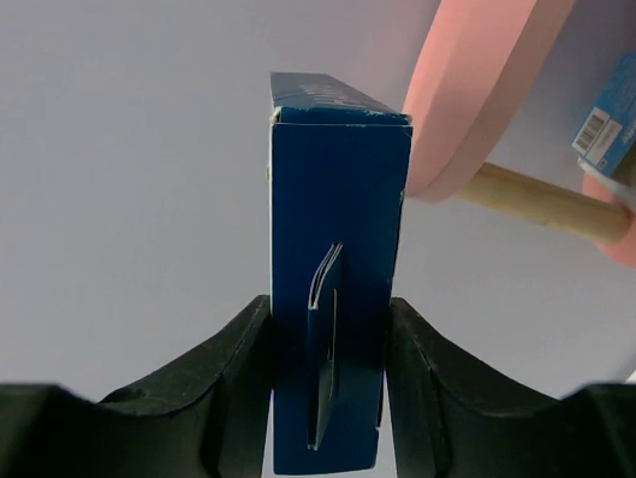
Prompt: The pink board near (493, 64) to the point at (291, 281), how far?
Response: approximately 15cm

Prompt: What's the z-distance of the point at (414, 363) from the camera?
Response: approximately 10cm

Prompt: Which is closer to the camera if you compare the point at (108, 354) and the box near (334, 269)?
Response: the box near (334, 269)

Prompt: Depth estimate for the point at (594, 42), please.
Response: approximately 35cm

